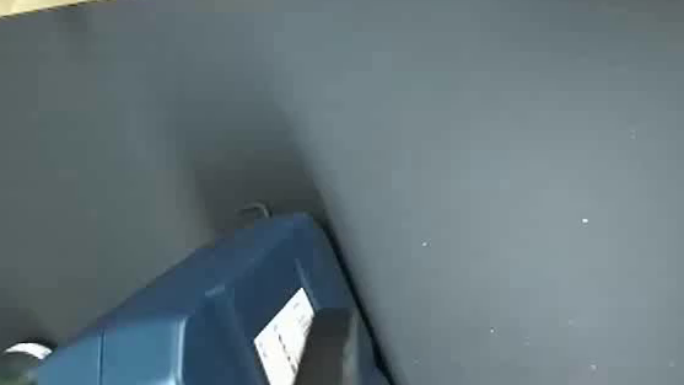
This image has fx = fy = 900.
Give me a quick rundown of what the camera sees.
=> A mostly bare, dark grey surface fills the view, with a few small light specks on it. A blue, angular object with a white label sticks in from the bottom, and a small bent piece shows at its top edge. Part of something round and white is at the lower left.
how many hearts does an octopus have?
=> three
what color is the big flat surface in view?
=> dark grey
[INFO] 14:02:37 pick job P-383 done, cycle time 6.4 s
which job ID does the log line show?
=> P-383
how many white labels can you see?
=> There is one white label.
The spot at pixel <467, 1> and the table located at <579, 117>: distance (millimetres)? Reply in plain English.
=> 115 millimeters
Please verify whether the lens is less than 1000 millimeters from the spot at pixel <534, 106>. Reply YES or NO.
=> YES
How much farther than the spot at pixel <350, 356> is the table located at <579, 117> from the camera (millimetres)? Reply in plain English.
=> Just about 501 millimeters.
